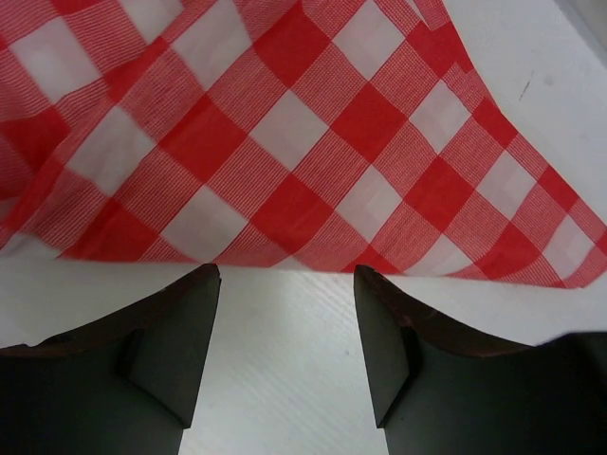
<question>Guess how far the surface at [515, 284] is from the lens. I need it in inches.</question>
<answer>9.7 inches, roughly.</answer>
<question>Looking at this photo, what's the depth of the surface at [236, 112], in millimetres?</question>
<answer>179 millimetres or so.</answer>
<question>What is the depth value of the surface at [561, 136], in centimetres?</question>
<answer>That's 25.9 centimetres.</answer>
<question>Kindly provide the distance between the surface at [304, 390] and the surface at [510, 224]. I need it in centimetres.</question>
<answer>Roughly 15.1 centimetres in a straight line.</answer>
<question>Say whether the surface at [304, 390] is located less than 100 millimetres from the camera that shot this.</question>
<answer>no</answer>
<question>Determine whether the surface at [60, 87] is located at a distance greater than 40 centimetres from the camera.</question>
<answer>no</answer>
